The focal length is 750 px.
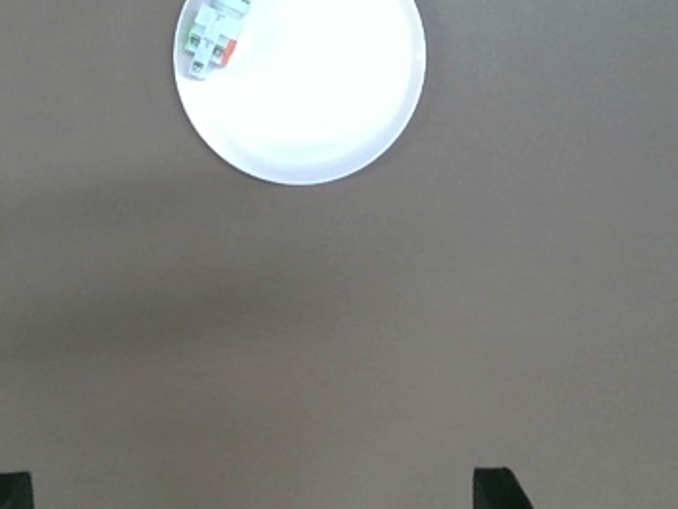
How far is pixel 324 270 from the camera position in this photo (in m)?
0.595

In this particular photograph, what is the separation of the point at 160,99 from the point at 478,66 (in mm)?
242

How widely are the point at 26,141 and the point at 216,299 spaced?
0.635 ft

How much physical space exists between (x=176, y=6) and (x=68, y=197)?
0.560 ft

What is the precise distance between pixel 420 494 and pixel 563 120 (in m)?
0.330

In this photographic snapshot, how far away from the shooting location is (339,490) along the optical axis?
64.4cm

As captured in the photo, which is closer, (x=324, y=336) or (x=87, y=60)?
(x=87, y=60)

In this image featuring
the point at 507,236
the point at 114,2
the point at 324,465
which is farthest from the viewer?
the point at 324,465

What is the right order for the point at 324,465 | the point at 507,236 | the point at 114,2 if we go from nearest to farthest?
1. the point at 114,2
2. the point at 507,236
3. the point at 324,465

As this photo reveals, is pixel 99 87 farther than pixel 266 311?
No

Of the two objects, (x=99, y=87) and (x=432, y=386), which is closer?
(x=99, y=87)

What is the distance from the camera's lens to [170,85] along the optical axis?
556 mm

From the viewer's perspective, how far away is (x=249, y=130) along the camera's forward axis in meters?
0.564

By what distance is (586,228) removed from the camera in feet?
1.941

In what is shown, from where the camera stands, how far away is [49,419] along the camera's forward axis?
24.50 inches

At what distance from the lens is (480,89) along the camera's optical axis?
563mm

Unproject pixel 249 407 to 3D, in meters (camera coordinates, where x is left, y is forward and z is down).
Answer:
(0.075, 0.623, 0.126)

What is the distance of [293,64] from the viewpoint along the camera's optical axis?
1.817 ft

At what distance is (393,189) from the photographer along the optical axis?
581 millimetres

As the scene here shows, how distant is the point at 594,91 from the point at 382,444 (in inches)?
12.96

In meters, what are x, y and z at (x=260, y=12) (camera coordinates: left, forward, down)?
(0.058, 0.545, -0.181)

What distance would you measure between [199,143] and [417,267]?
19.6 centimetres

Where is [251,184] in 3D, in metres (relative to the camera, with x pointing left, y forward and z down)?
(0.069, 0.577, -0.055)
